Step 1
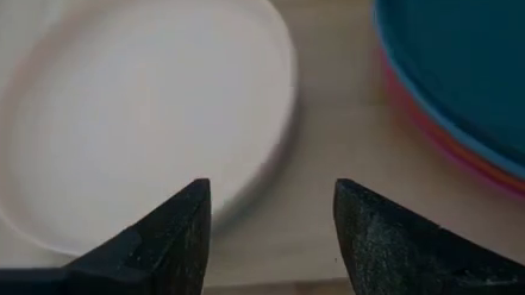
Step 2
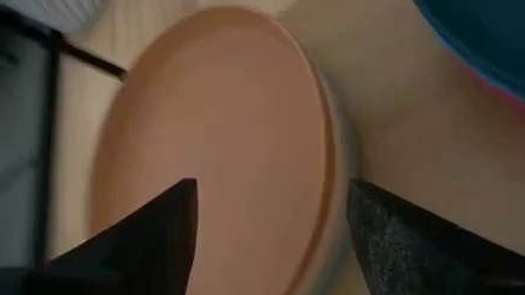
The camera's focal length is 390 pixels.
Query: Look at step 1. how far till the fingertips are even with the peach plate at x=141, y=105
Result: 13.2 cm.
